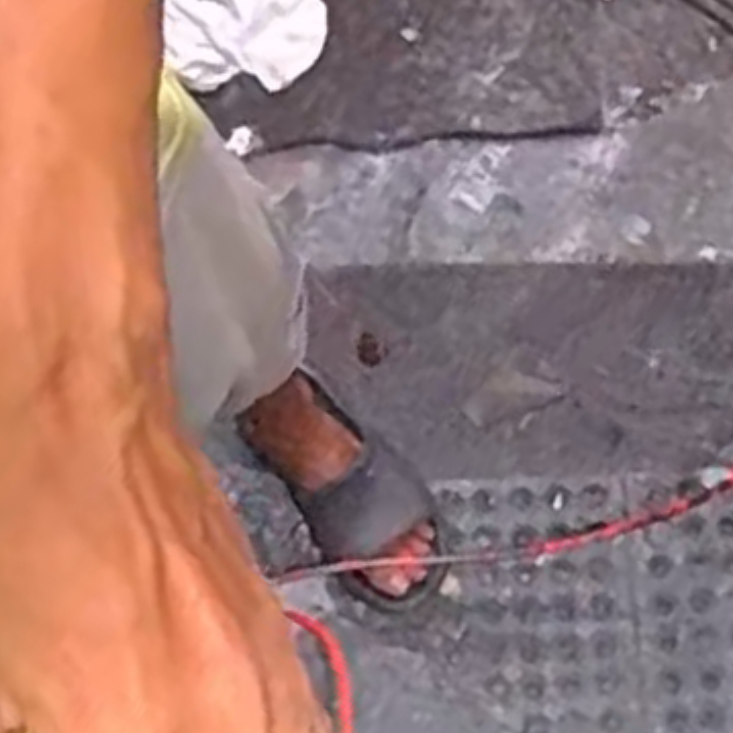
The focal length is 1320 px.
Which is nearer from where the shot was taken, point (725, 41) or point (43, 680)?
point (43, 680)

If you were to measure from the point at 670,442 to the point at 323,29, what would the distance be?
0.550m

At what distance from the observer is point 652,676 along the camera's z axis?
120.4 cm

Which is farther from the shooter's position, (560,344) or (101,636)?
(560,344)

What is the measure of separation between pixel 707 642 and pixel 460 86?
0.610 m

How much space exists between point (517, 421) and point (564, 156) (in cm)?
27.6

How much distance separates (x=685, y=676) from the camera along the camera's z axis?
120.2 cm

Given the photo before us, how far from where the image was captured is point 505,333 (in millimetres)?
1294

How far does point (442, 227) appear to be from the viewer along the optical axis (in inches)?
52.00

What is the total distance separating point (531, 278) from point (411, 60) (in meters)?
0.273

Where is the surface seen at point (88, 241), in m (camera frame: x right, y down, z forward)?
(-0.063, -0.029, 0.305)

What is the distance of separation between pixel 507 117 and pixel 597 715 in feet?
1.975

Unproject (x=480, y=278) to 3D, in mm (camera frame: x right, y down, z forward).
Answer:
(115, -89, 1309)

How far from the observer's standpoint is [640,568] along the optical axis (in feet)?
4.032

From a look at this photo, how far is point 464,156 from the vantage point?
1328 millimetres

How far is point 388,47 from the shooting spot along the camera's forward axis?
1376 mm

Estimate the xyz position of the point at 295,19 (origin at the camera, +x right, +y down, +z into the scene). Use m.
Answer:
(-0.073, -0.359, 1.344)

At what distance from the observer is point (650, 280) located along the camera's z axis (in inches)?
50.95

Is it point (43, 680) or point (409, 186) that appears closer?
point (43, 680)

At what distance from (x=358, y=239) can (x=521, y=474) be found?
0.933ft

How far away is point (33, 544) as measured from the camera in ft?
0.900
